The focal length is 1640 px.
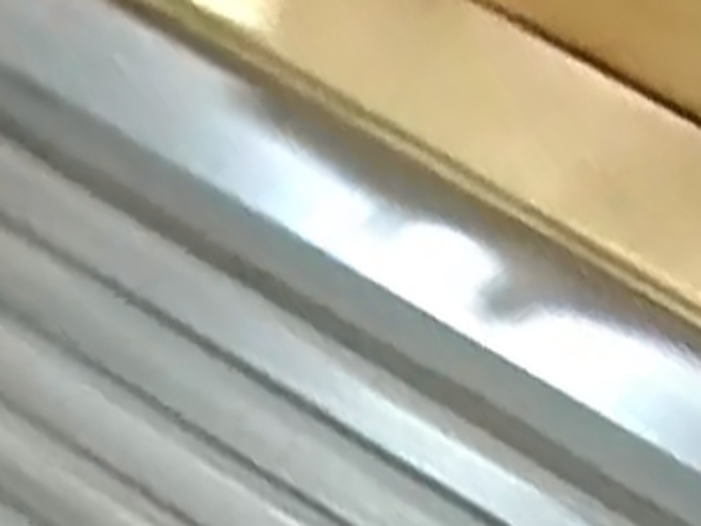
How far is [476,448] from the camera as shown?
47.2 centimetres

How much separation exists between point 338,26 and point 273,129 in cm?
4.5

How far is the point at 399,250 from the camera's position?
502 millimetres

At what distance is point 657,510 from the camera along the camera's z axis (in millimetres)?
457

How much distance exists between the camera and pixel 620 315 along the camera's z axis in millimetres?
495

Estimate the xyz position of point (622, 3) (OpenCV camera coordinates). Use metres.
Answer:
(0.085, -0.080, 0.511)

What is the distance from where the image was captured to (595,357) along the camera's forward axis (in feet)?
1.58

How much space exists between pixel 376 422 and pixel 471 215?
75mm

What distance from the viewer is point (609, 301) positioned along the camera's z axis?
49.7 cm

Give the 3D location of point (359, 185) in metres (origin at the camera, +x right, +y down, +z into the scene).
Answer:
(0.003, -0.024, 0.515)

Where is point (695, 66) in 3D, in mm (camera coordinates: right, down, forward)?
(107, -61, 511)

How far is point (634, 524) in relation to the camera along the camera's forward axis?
457 mm

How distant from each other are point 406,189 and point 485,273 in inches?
1.48

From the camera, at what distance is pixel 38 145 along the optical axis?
0.50 m

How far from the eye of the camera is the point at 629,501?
46.0 cm

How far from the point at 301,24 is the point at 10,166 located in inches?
4.26
